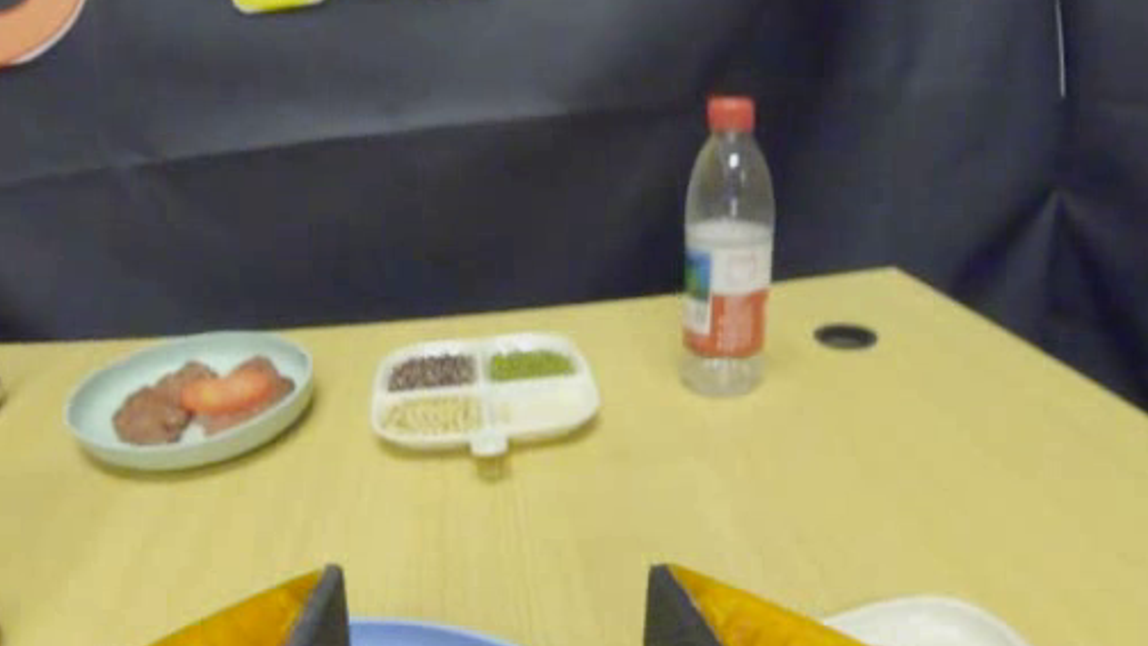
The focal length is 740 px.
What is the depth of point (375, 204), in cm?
79.0
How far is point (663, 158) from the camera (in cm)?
80.8
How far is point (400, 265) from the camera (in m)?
0.809
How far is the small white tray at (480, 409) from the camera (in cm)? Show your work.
Real span ≈ 15.8 cm
Edge pixels: (371, 407), (596, 386)
Apparent span = √((596 − 371)² + (407 − 386)²) = 226 px
Depth = focal length × real span ÷ apparent span = 740 × 15.8 ÷ 226 = 51.7 cm
